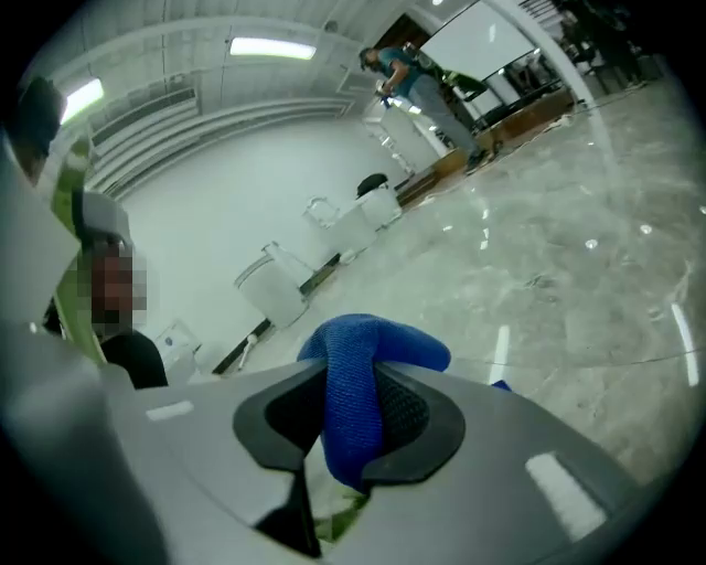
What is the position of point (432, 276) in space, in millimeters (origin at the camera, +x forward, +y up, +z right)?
(450, -4, 222)

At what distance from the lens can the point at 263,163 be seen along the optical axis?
1.943m

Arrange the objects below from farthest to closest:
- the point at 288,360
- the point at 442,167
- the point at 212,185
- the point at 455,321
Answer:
1. the point at 442,167
2. the point at 212,185
3. the point at 288,360
4. the point at 455,321

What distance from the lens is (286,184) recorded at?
6.879ft

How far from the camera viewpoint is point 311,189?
2321 mm

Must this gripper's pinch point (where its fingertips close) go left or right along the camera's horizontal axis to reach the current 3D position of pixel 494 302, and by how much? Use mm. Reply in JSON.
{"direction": "right", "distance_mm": 250}

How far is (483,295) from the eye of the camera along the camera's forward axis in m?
0.270

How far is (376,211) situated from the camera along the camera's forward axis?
1975mm

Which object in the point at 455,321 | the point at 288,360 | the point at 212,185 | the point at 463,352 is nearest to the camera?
the point at 463,352

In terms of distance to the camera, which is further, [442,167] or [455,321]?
[442,167]

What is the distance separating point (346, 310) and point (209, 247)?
1.787 meters

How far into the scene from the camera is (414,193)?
2494 millimetres

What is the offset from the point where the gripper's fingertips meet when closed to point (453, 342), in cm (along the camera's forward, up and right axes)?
(13.7, -6.0, 17.1)

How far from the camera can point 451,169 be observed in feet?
7.036

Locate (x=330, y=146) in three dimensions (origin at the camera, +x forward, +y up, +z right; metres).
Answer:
(2.724, 2.473, -0.476)

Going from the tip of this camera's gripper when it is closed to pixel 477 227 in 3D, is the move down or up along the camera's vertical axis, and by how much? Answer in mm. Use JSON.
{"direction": "up", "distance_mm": 210}

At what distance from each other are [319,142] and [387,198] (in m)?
1.952

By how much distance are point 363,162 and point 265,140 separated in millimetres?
1970

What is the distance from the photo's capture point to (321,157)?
255.3 cm

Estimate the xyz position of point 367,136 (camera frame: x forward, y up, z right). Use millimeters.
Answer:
(3488, 3494, 320)

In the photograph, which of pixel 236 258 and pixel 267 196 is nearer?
pixel 236 258

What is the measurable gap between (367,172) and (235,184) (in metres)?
2.490

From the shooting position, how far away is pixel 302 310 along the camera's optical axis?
117.0cm

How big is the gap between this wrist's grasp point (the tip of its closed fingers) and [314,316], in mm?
861

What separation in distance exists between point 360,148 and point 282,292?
3.694 meters

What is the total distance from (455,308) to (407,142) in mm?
4793

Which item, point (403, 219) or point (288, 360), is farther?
point (403, 219)
